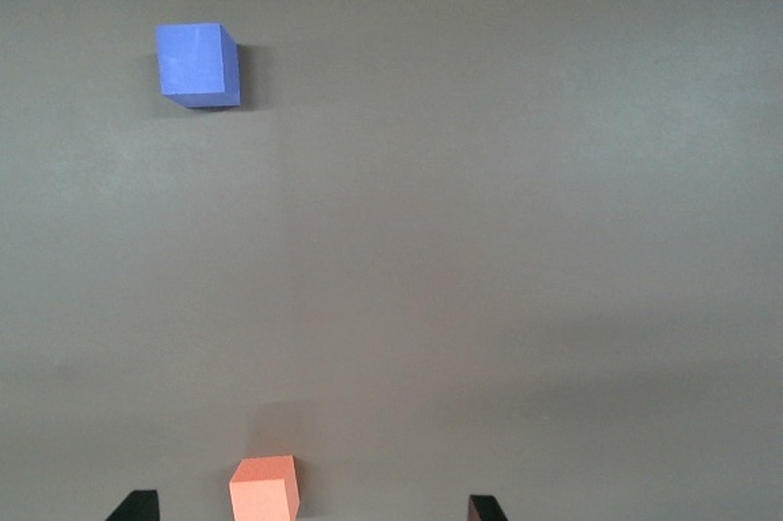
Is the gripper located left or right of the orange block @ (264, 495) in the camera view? right
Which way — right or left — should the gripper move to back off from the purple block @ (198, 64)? right
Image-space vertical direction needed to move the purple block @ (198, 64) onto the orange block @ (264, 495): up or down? down
